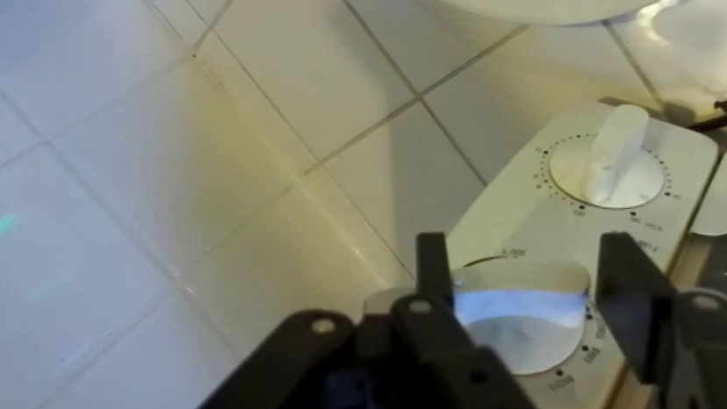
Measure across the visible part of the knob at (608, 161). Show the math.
True span ≈ 3.6 cm
Edge pixels: (552, 177), (646, 151)
Span in the image = √((646 - 552)² + (177 - 151)²) = 98 px
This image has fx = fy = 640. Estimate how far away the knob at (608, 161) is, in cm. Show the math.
Distance from the camera = focal length · true span / span in the image = 640 · 3.6 / 98 = 23.5 cm
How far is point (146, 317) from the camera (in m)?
0.39
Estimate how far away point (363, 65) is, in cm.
36.1
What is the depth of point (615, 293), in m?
0.15
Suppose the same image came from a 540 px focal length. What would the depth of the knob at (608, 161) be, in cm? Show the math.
Distance from the camera = focal length · true span / span in the image = 540 · 3.6 / 98 = 19.8 cm
